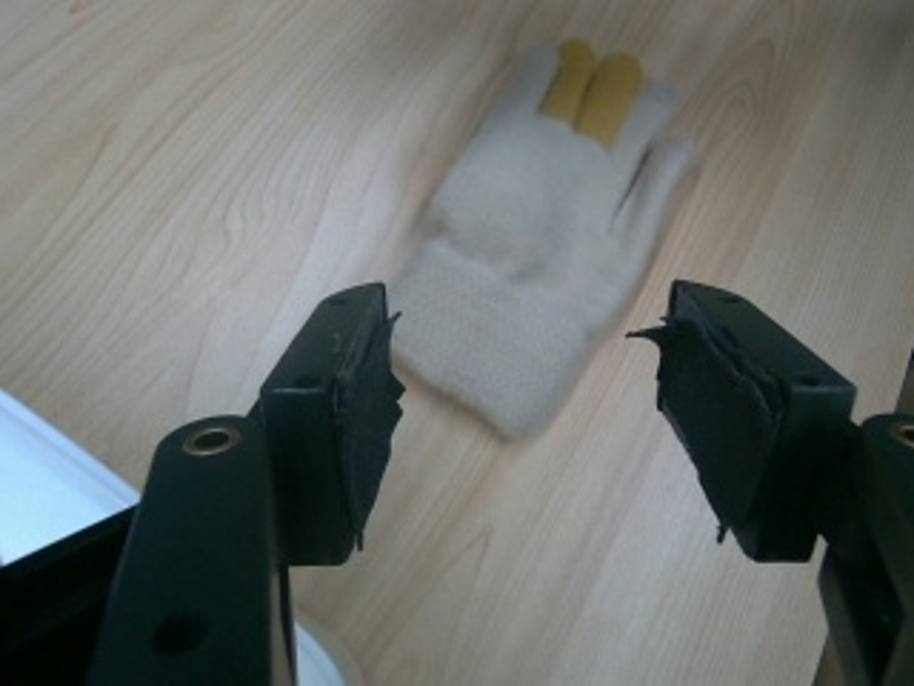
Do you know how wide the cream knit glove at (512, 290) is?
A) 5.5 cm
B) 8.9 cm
B)

